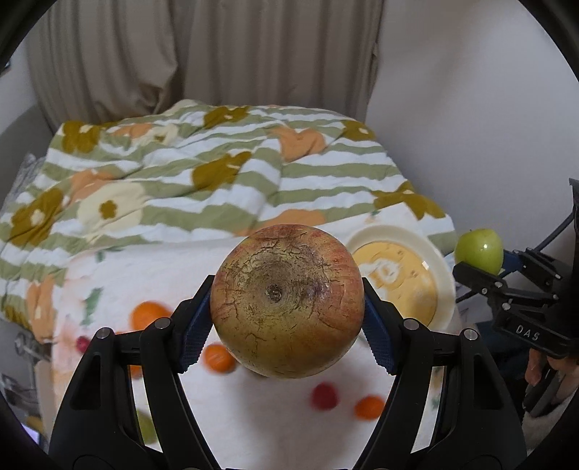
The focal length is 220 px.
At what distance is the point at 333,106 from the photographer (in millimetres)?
1312

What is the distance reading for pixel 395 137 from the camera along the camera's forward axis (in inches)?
39.31

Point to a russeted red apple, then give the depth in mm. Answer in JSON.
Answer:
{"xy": [286, 301], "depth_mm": 77}

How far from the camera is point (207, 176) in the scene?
25.41 inches

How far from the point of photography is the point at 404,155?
0.960 m

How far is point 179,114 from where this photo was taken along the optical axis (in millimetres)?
920

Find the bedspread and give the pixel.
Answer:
(253, 416)

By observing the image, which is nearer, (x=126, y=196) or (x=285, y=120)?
(x=126, y=196)

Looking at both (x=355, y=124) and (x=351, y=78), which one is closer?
(x=355, y=124)

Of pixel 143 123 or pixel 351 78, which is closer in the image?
pixel 143 123

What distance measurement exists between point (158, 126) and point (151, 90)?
0.306 meters

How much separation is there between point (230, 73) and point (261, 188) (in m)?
0.897

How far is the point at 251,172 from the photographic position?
2.041ft

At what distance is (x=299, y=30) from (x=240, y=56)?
354mm

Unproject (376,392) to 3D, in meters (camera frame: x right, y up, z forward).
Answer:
(0.108, -0.210, 0.196)

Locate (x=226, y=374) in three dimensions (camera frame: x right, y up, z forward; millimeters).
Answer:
(-71, -175, 204)

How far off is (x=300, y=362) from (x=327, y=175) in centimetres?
73.1

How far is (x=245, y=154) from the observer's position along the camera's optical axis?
0.749 m

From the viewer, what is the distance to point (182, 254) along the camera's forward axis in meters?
0.302
